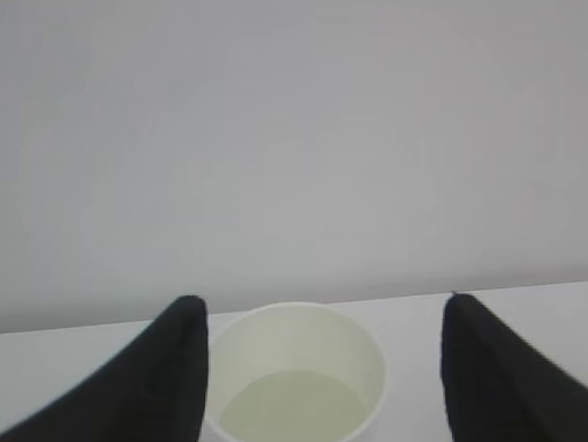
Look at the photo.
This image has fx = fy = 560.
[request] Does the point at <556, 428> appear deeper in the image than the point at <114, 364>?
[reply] no
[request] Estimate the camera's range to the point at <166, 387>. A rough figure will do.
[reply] 0.09 m
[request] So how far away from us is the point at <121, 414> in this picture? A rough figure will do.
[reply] 0.08 m
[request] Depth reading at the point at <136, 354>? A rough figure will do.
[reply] 0.09 m
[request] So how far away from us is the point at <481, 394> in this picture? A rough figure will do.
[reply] 0.10 m
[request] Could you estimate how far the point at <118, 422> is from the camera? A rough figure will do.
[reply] 0.08 m
